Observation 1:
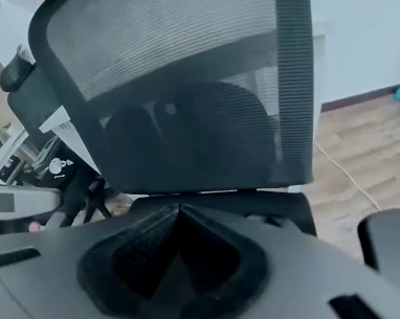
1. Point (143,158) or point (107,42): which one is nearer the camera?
Point (107,42)
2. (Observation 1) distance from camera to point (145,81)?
21.8 cm
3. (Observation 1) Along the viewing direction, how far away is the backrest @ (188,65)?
19.8 cm
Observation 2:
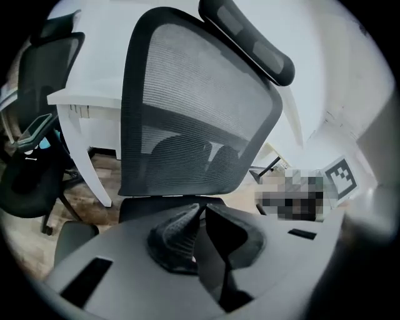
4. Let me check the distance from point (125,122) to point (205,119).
18.3 cm
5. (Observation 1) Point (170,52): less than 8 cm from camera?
No
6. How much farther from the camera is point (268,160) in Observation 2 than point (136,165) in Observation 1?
194.9 cm
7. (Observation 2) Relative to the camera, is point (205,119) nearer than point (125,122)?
No
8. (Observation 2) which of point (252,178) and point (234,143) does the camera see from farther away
Point (252,178)
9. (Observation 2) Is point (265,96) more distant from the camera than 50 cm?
No
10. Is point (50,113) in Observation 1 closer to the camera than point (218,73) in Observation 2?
No
